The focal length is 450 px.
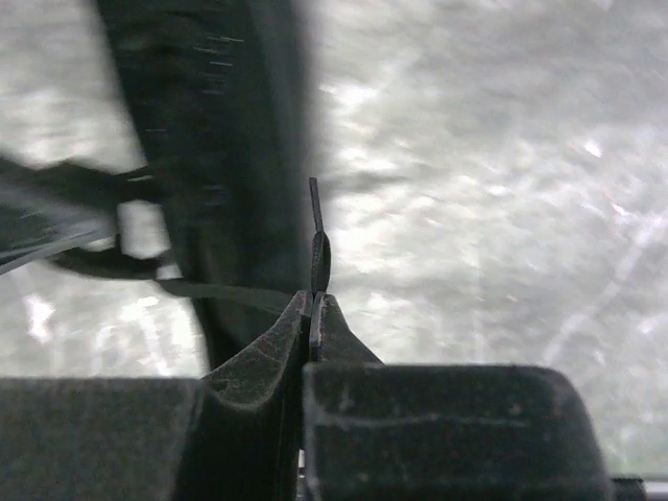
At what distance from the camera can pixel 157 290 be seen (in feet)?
0.93

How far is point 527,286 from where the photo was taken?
0.25 metres

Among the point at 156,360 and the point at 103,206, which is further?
the point at 156,360

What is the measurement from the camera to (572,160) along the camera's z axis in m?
0.23

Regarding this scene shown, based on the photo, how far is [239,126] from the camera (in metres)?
0.20

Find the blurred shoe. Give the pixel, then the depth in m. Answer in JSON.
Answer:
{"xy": [208, 145], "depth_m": 0.197}

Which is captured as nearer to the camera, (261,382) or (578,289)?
(261,382)

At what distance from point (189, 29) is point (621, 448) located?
0.34 m

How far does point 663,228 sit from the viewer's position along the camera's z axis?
23.1 centimetres

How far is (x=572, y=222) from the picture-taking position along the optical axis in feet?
0.78

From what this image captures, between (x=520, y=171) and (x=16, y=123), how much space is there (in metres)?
0.28

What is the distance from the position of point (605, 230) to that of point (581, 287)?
3.4 cm

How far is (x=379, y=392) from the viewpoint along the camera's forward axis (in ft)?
0.11

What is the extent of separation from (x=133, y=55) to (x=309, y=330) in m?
0.15

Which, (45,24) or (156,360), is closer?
(45,24)

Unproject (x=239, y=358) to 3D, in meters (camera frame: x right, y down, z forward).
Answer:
(-0.020, 0.022, 0.094)

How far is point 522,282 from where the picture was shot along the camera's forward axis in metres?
0.25

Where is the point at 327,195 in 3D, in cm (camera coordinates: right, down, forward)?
(-0.4, -3.0, 24.7)
